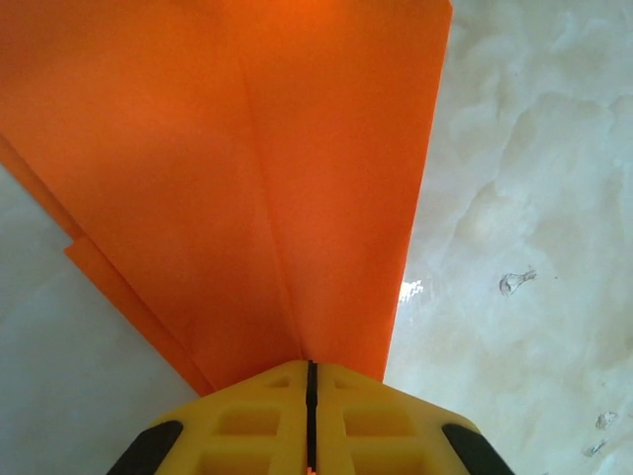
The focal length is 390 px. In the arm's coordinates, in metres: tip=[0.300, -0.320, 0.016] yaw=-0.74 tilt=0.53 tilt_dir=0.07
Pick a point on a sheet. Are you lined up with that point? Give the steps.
Sheet: at (247, 168)
Where the gripper would land: (310, 379)
Gap right in the image ≈ -0.015 m
Gap up in the image ≈ 0.050 m
Image right, in the arm's axes = (cos(yaw), sin(yaw)) = (cos(-0.74), sin(-0.74)) = (0.738, -0.674)
Image up, in the arm's axes = (-sin(yaw), cos(yaw)) = (0.674, 0.738)
Move = gap right × image right + gap up × image up = -0.015 × (0.738, -0.674) + 0.050 × (0.674, 0.738) = (0.023, 0.047) m
Goal = tip + move = (0.300, -0.320) + (0.023, 0.047) = (0.323, -0.273) m
Distance to move = √(0.023² + 0.047²) = 0.052 m
Lined up (within 0.02 m)? 0.052 ≥ 0.02, so no
